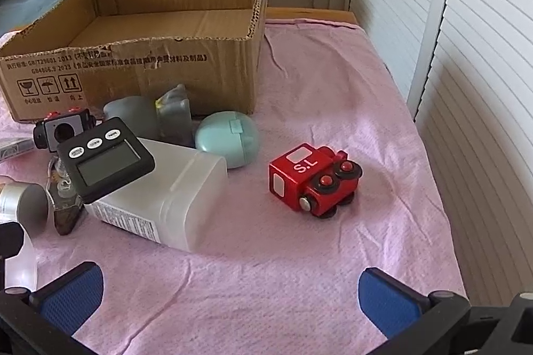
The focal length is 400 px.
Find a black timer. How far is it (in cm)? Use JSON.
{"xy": [104, 158], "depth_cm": 24.8}
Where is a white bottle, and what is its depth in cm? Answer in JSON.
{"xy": [166, 206], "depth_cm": 23.4}
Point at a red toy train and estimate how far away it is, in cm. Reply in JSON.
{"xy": [312, 179], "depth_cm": 26.1}
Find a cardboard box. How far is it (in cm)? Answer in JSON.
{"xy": [134, 14], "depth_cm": 52.6}
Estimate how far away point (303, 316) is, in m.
0.218
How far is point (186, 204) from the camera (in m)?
0.232
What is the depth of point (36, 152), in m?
0.338
